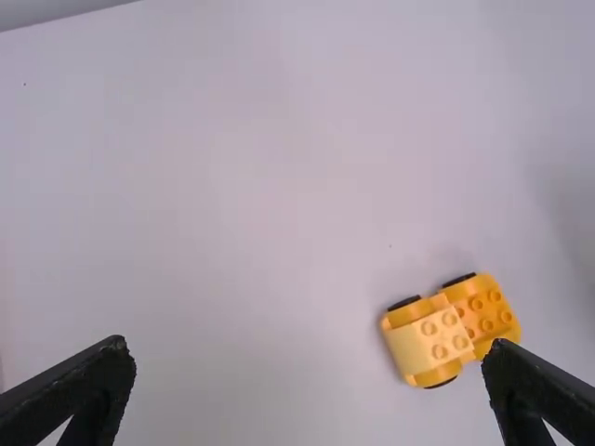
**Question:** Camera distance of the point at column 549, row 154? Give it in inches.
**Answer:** About 13.0 in.

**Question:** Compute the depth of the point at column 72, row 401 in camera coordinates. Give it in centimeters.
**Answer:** The depth is 7.2 cm.

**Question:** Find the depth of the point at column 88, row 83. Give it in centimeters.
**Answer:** About 33.3 cm.

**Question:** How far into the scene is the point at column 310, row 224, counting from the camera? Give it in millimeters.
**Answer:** Looks like 301 mm.

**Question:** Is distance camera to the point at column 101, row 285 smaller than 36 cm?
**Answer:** yes

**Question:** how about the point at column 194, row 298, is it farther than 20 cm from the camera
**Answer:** yes

